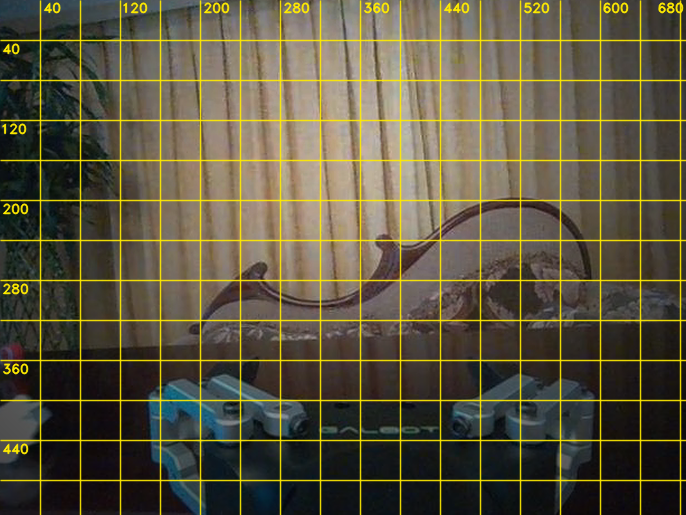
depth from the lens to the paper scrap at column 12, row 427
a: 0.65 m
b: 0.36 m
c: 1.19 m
b
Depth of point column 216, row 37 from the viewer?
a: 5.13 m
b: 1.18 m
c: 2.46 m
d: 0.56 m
c
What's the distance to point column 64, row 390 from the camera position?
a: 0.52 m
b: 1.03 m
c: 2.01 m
a
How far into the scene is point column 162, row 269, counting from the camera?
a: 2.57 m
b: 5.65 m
a
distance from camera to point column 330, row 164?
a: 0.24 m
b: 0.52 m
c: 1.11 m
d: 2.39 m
d
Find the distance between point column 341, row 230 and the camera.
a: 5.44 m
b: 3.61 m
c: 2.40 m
c
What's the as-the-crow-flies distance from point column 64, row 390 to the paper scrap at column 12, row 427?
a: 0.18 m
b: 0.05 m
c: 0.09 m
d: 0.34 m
a
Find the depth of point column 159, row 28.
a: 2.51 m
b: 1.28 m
a
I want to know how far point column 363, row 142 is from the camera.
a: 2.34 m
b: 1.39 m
a
